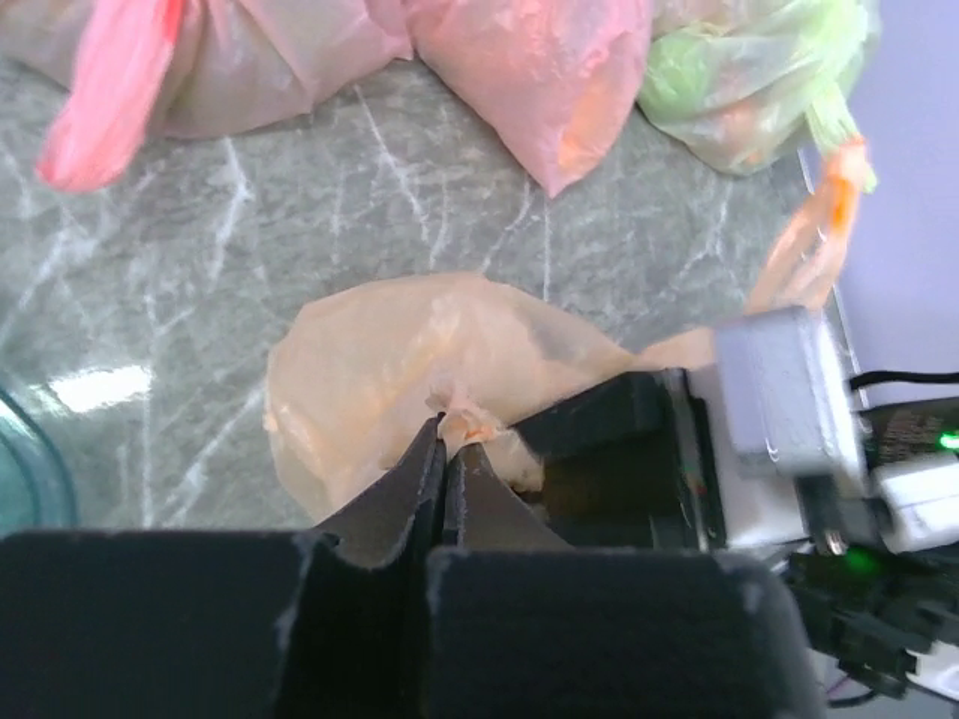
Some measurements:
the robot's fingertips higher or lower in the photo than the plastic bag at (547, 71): lower
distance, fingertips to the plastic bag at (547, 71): 33 centimetres
